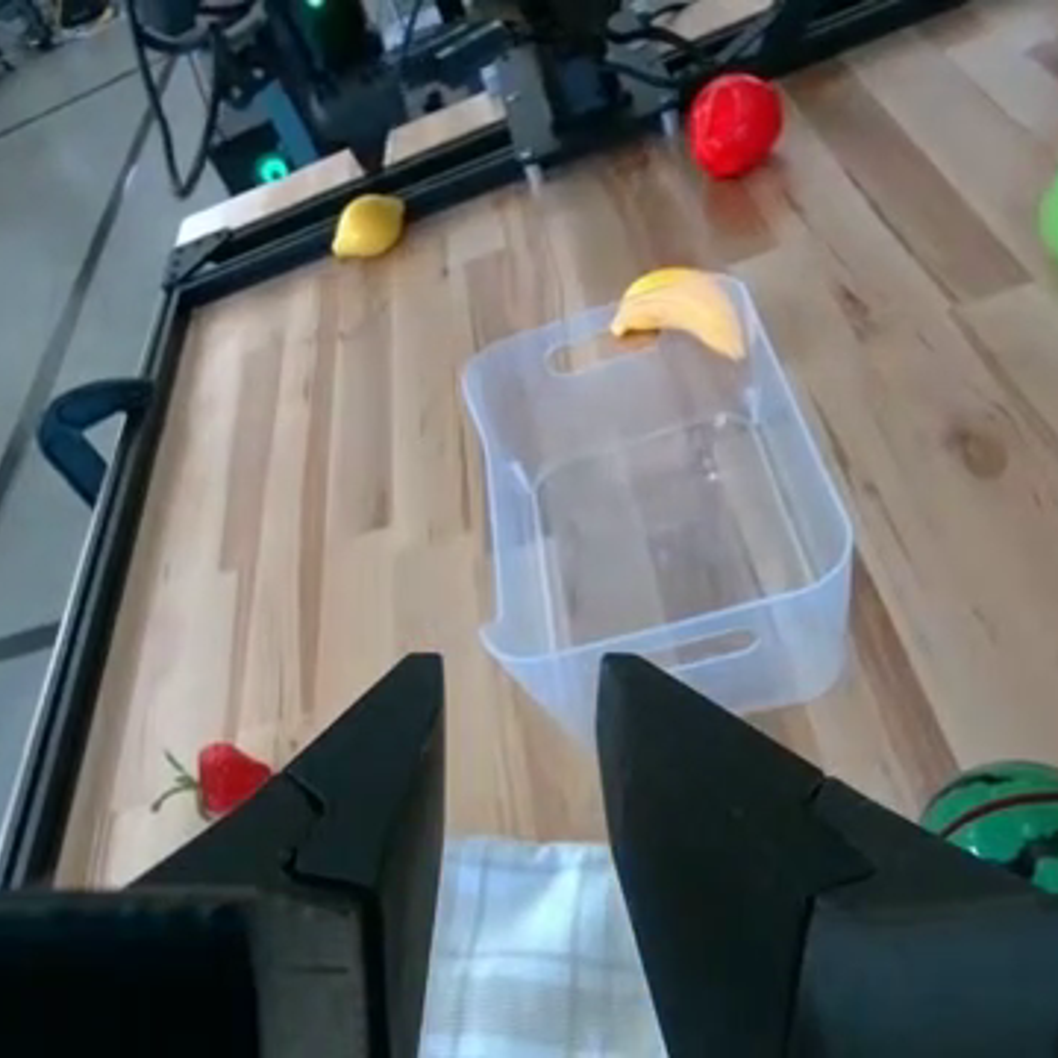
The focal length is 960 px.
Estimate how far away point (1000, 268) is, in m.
0.50
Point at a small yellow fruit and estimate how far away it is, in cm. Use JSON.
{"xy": [368, 230], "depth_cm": 75.2}
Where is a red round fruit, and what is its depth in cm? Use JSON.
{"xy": [733, 121], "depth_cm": 61.8}
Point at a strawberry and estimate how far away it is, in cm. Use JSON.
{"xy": [224, 765], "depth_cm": 46.0}
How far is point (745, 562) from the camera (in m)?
0.44
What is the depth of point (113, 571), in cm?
62.1
